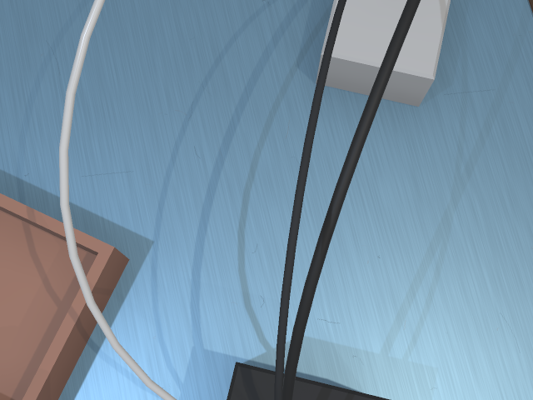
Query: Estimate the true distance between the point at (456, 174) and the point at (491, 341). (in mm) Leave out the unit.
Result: 120
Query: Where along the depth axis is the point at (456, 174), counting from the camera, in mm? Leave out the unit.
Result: 559
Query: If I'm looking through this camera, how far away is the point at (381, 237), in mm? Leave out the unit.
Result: 549
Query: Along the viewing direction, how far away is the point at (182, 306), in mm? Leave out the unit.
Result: 538
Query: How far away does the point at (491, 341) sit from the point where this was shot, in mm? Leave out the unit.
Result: 534
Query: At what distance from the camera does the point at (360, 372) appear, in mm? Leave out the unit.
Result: 529
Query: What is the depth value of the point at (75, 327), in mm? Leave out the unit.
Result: 484
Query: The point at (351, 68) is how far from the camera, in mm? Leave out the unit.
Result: 531
